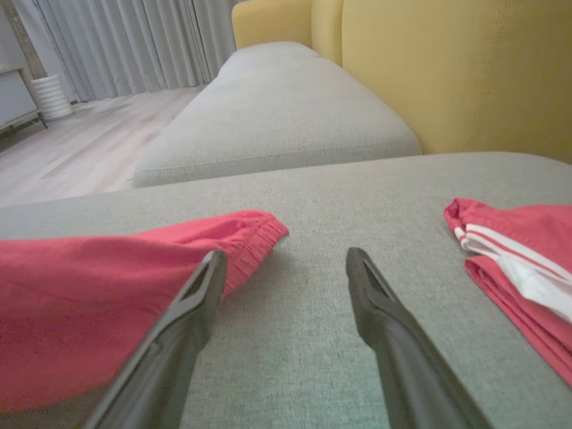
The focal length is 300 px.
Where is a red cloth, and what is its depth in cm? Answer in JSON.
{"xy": [26, 314], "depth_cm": 13.6}
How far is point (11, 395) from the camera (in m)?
0.136
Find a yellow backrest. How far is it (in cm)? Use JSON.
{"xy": [512, 71], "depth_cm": 40.7}
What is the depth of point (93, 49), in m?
3.094
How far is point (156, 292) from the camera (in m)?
0.146
